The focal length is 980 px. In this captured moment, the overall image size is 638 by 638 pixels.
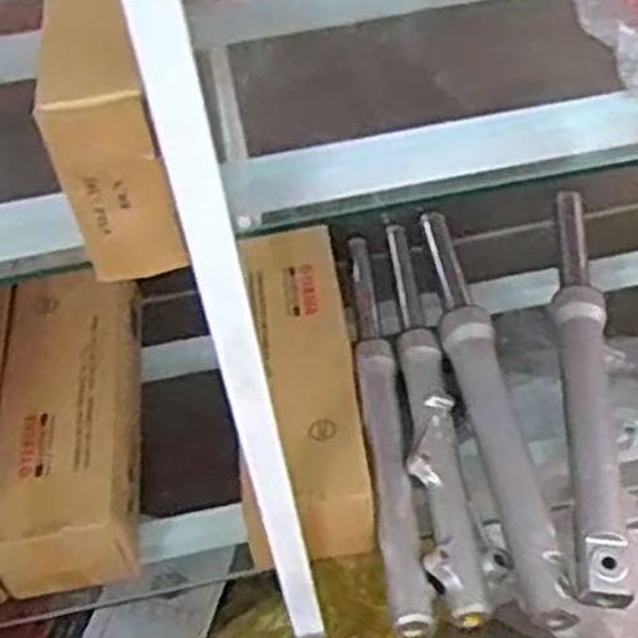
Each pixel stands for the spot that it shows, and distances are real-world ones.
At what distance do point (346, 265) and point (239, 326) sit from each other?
43.0cm

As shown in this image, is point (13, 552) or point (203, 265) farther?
point (13, 552)

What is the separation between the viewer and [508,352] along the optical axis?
1124mm

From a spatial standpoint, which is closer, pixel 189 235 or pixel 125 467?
pixel 189 235

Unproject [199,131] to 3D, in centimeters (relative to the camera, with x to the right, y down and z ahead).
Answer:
(-6.0, -9.5, 50.1)

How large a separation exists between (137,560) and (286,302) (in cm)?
27.0

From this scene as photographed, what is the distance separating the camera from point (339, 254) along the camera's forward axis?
3.293 ft

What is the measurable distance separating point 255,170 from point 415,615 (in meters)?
0.36

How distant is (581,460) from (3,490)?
478 mm

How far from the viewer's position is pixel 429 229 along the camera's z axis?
1.01 m

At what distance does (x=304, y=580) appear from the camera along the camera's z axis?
784 millimetres

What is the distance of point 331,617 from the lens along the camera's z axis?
103.2 cm

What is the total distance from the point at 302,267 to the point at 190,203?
0.43 metres

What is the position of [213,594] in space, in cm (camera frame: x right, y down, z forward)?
(-12.5, 32.8, 117.1)

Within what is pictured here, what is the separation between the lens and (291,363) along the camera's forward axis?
0.86m

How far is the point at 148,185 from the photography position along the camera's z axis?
0.52 metres

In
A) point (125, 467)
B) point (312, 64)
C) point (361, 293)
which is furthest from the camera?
point (361, 293)

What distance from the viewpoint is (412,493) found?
841 mm

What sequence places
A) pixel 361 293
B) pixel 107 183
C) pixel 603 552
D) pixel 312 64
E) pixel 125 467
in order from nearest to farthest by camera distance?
pixel 107 183 → pixel 603 552 → pixel 125 467 → pixel 312 64 → pixel 361 293

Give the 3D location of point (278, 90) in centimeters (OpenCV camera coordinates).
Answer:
(-3.7, -21.1, 91.3)

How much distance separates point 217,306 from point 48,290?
394 mm

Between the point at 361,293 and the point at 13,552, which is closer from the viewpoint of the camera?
the point at 13,552

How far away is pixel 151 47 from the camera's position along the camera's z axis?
457 millimetres
